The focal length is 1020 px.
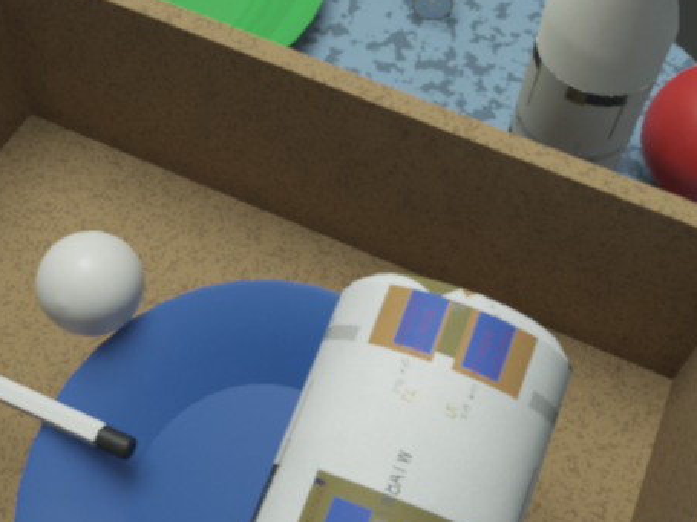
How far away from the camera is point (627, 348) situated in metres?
0.508

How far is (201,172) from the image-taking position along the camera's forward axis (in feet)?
1.800

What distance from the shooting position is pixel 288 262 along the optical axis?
0.535 metres

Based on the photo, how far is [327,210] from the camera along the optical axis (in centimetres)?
52.6

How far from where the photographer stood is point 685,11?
1988mm

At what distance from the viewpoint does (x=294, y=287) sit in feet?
1.346

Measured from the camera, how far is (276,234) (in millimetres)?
544

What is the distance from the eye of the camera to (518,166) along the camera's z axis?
0.436 metres

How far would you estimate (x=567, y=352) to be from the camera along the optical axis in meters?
0.517
